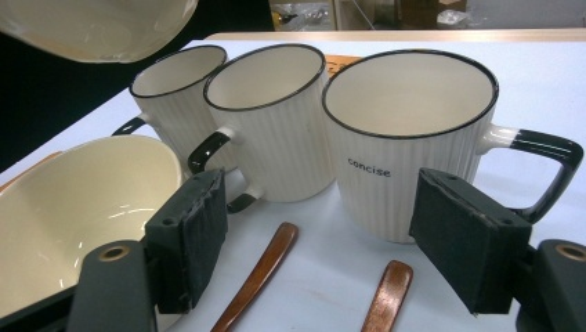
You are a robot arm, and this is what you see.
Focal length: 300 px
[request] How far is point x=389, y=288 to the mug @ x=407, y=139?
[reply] Roughly 9.5 cm in a straight line.
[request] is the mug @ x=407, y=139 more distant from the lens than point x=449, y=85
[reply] No
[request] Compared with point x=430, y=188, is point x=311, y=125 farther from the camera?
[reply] Yes
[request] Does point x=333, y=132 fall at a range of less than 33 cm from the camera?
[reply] Yes
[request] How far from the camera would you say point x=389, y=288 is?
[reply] Estimated at 17.6 cm.
